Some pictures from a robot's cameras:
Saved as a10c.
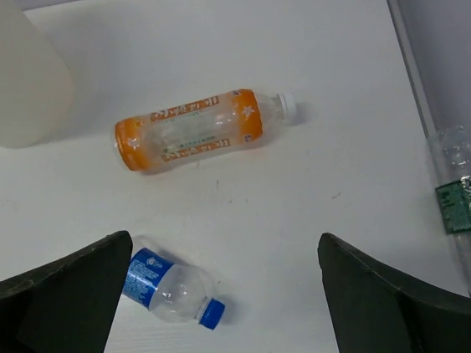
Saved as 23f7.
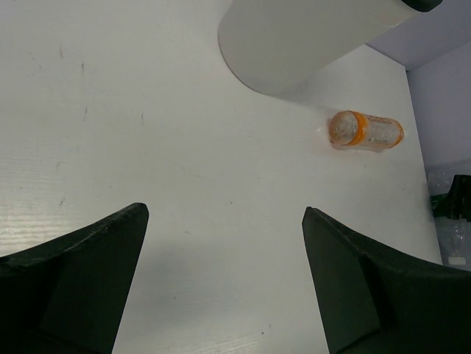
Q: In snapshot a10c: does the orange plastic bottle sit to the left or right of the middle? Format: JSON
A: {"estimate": "left"}
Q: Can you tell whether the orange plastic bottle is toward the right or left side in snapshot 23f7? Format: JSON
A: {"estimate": "right"}
